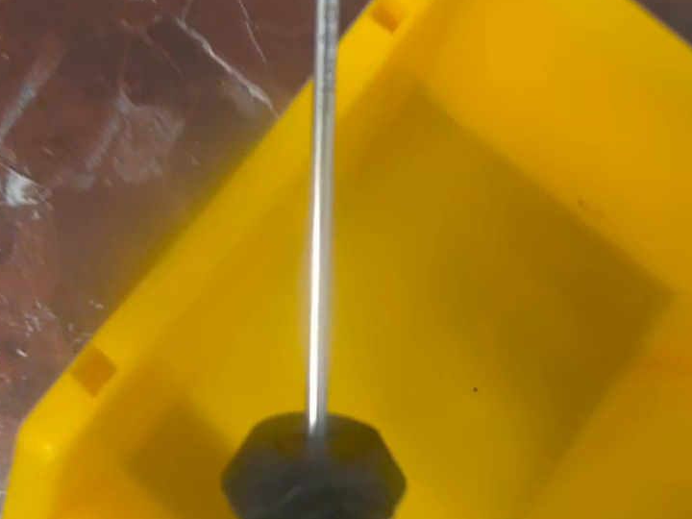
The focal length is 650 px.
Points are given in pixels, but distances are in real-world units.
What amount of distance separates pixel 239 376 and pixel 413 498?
62mm

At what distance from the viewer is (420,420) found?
0.199 m

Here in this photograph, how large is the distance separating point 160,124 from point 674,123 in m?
0.146

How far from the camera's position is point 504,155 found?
0.209 meters

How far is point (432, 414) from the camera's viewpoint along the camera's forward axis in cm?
19.9

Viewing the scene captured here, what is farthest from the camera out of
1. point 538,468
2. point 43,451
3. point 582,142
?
point 538,468

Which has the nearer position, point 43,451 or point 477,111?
point 43,451

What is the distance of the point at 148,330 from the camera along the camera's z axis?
0.123 metres

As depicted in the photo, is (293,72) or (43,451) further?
(293,72)

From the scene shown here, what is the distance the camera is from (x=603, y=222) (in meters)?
0.203

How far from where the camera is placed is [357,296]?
202mm

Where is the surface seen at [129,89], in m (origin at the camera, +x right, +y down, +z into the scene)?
(-0.072, -0.052, 0.206)

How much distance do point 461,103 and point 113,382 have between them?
0.133m

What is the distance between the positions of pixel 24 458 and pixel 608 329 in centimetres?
16.5

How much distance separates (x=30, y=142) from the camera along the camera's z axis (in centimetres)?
20.2

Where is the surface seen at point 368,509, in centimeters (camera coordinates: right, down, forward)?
(0.3, 2.9, 8.2)

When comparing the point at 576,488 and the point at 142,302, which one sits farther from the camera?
the point at 576,488

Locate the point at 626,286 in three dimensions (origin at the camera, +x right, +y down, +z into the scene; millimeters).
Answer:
(86, 7, 207)

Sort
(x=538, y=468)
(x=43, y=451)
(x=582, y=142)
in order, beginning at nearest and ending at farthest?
(x=43, y=451) < (x=582, y=142) < (x=538, y=468)

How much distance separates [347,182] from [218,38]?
0.063m

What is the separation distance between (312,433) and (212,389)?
4.58 inches

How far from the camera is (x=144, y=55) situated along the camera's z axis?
0.683 feet

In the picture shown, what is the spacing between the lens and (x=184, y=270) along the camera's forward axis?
125 mm
